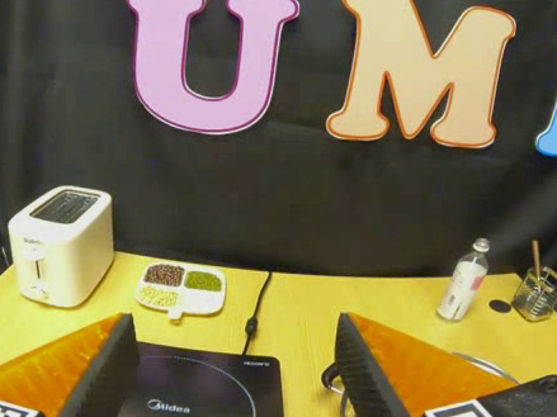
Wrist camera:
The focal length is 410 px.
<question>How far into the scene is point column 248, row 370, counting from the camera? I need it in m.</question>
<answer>0.491</answer>
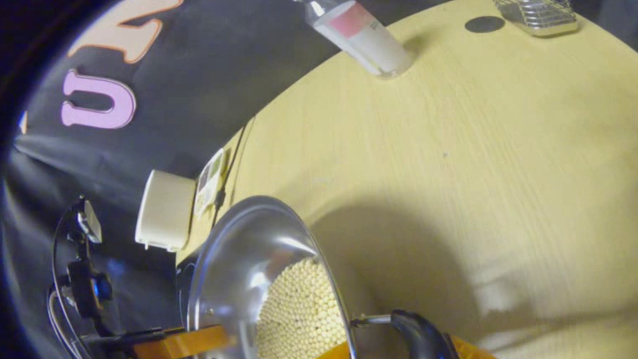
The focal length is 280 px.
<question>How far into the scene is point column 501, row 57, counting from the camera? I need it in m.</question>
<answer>0.220</answer>
